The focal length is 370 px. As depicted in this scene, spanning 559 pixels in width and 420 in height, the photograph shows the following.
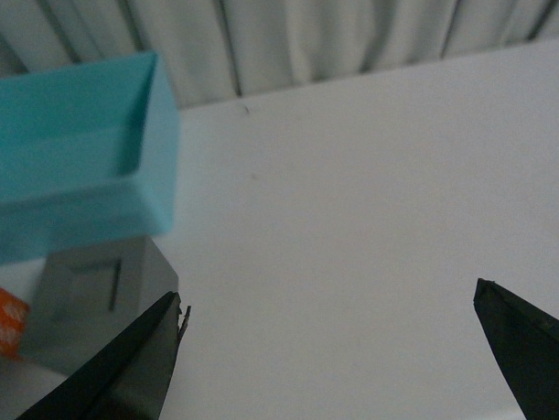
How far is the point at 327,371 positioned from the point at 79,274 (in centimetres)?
22.7

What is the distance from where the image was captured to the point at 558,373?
72mm

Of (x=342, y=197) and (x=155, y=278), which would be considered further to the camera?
(x=342, y=197)

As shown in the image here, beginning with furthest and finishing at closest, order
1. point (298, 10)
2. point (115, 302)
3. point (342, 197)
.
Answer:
1. point (298, 10)
2. point (342, 197)
3. point (115, 302)

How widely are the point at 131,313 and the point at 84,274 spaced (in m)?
0.068

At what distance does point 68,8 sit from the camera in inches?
16.98

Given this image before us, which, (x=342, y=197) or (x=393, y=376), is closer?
(x=393, y=376)

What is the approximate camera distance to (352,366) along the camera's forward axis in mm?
310

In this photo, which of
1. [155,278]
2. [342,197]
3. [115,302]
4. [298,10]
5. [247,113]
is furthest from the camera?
[247,113]

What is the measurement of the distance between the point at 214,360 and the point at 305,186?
22.3cm

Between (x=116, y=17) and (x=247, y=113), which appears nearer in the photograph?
(x=116, y=17)

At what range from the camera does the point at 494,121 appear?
0.482 metres

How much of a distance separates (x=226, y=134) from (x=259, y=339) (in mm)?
303

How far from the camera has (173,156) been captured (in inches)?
18.78

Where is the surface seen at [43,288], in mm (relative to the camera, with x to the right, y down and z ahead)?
(-197, 66, 302)

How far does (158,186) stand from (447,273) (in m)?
0.309

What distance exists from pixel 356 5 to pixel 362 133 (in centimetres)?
17.6

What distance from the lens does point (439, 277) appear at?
35.3 centimetres

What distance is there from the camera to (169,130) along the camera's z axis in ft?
1.574

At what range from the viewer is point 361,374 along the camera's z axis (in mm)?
304

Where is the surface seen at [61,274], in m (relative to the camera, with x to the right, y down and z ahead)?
(-0.185, 0.055, 0.308)

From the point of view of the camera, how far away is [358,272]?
14.42 inches

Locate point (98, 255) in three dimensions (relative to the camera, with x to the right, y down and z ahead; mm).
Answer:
(-155, 39, 312)
